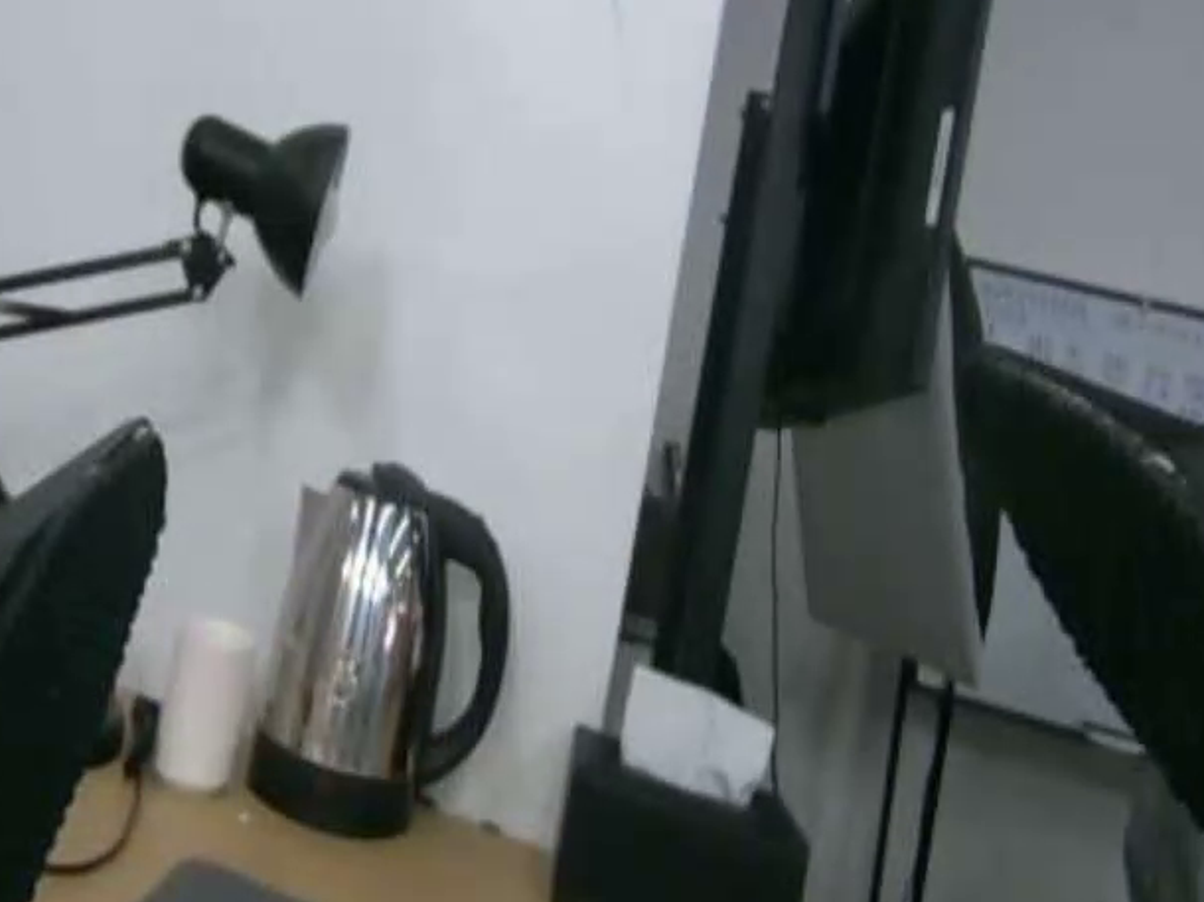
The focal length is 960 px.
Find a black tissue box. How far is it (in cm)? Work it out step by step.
Pixel: (689, 873)
Opposite edges: (564, 816), (799, 901)
Apparent span = √((799 - 564)² + (901 - 816)²) = 250 px
Real span ≈ 19.6 cm
Depth = focal length × real span / apparent span = 960 × 19.6 / 250 = 75.3 cm
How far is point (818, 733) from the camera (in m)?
3.012
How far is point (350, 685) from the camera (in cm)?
80.4
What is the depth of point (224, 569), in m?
0.985
